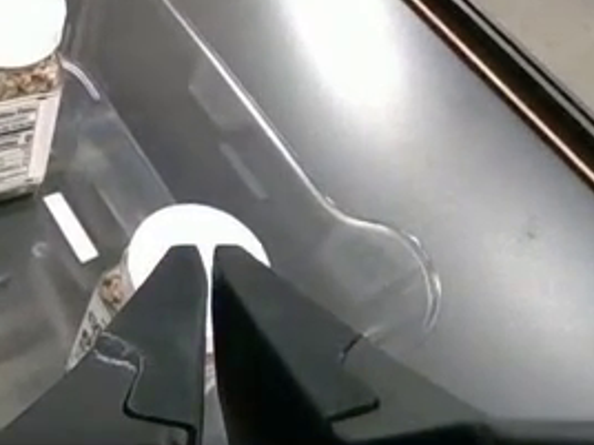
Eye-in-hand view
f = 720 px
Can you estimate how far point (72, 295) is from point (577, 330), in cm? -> It's about 27 cm.
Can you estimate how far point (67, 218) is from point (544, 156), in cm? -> It's about 31 cm.
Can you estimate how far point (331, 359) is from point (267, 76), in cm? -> It's about 39 cm.
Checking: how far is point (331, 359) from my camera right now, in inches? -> Close to 3 in.
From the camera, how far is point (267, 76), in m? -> 0.45 m.
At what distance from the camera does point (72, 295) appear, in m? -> Around 0.32 m.
